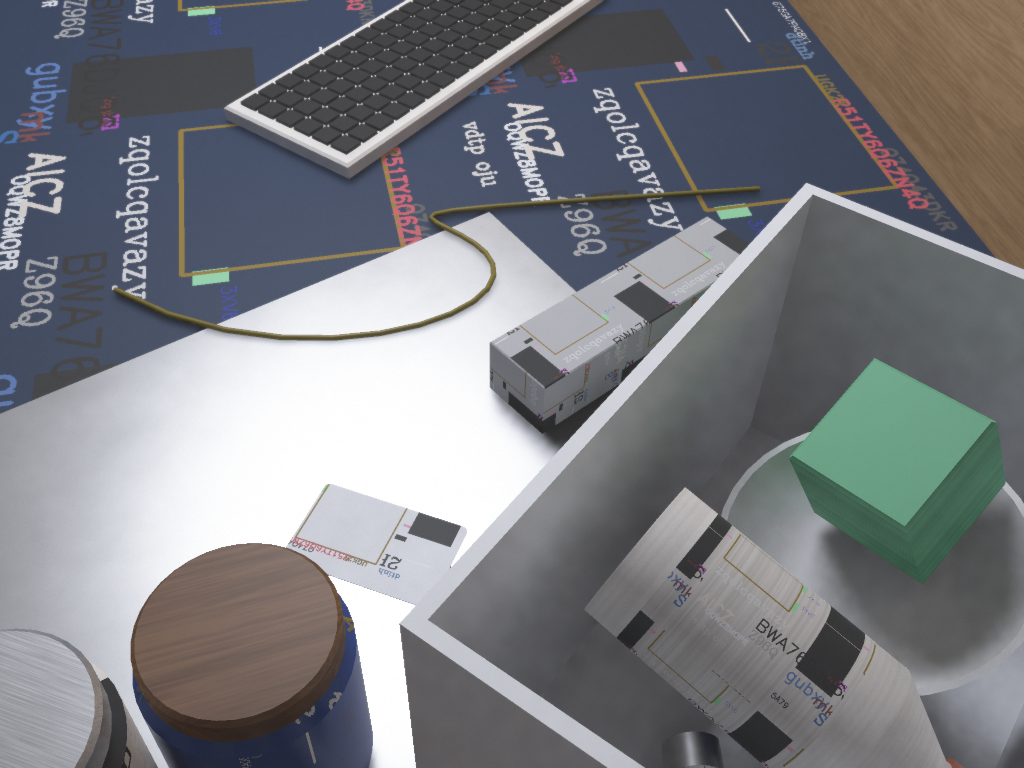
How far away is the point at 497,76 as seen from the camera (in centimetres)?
89.9

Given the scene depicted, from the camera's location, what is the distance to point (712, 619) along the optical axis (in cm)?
35.8

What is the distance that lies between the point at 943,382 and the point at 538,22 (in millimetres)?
546

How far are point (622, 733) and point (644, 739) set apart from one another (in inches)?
0.41

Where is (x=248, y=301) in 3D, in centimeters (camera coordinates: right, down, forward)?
(-17.3, -5.4, 70.3)

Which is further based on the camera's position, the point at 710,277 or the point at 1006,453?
the point at 710,277

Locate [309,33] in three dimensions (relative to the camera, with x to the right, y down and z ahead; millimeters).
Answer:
(-178, -309, 943)

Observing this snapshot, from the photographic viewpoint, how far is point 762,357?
57.5 cm

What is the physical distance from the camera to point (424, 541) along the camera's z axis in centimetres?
57.2

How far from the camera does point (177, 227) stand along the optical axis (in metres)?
0.755

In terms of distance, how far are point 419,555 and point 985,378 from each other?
11.62 inches

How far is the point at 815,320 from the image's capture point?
1.812ft

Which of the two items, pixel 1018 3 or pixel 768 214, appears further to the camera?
pixel 1018 3

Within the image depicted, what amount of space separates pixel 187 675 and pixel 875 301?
0.355 meters

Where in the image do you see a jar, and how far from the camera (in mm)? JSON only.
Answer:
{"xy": [251, 664], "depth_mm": 401}

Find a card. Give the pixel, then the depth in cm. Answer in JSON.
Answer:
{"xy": [377, 543], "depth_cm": 57.1}

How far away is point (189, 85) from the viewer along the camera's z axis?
88.2cm

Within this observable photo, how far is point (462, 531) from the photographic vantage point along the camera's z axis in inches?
22.71

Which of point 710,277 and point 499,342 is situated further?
point 710,277
